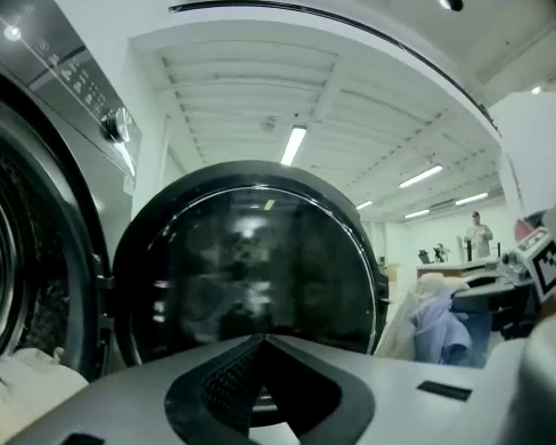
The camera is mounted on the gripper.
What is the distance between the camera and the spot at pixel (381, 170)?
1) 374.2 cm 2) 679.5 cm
1
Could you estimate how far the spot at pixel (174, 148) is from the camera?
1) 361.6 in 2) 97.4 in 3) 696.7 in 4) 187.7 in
2
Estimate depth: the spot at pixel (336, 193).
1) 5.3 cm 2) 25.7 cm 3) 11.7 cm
2
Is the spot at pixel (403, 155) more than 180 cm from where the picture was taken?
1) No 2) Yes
2
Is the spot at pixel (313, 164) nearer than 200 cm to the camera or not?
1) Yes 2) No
2
